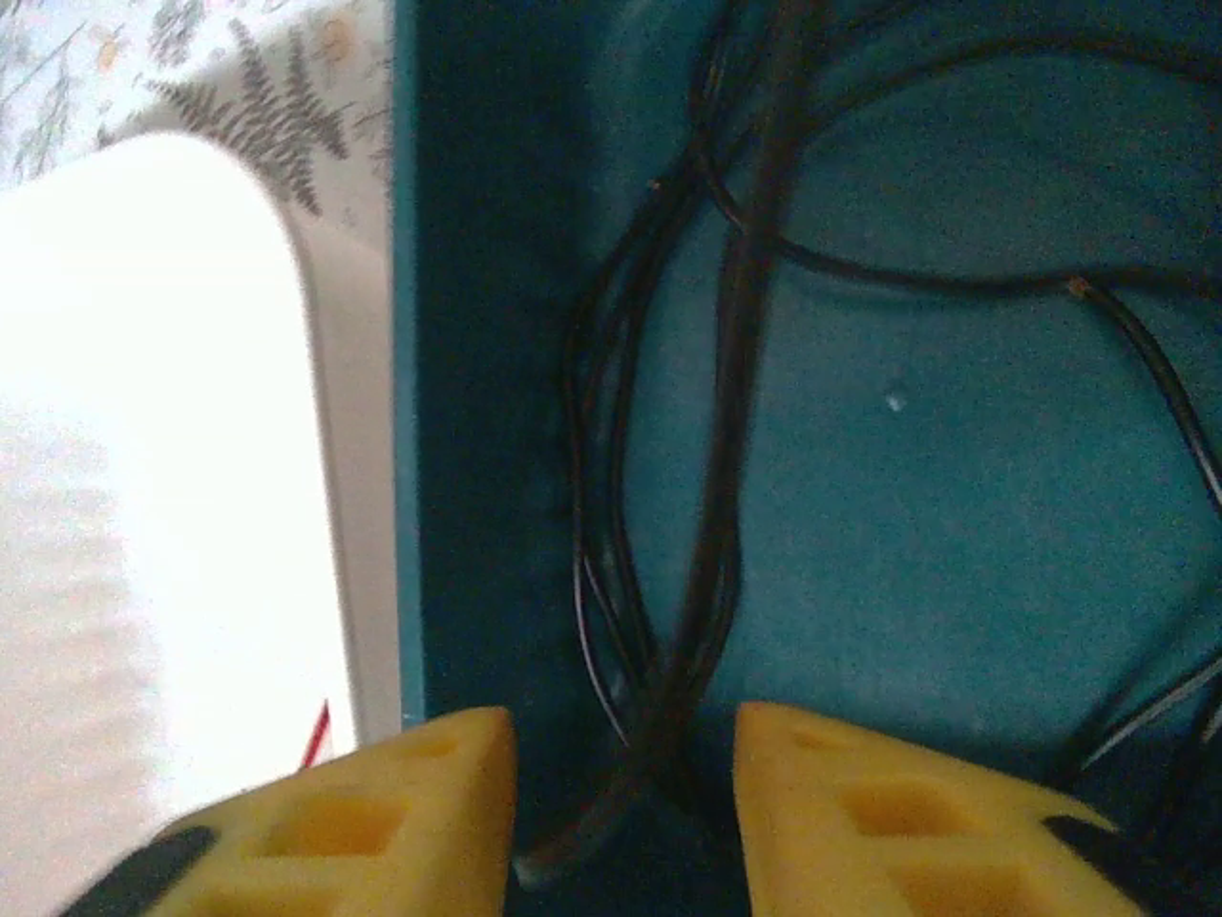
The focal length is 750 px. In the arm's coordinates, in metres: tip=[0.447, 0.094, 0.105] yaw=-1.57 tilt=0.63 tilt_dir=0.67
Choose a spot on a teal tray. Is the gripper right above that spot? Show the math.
Teal tray: at (955, 574)
Going straight down, the gripper lands at: (773, 626)
Gap right in the picture ~ 0.038 m
Gap up in the picture ~ 0.013 m
Picture right, in the arm's axes = (cos(yaw), sin(yaw)) = (cos(-1.57), sin(-1.57)) = (0.001, -1.000)
Picture up, in the arm's axes = (-sin(yaw), cos(yaw)) = (1.000, 0.001)
Move = gap right * picture right + gap up * picture up = 0.038 * (0.001, -1.000) + 0.013 * (1.000, 0.001) = (0.013, -0.038) m
Goal = tip + move = (0.447, 0.094) + (0.013, -0.038) = (0.460, 0.056) m
Length of the move = sqrt(0.013**2 + (-0.038)**2) = 0.040 m
Lined up (within 0.02 m)? 0.040 >= 0.02, so no
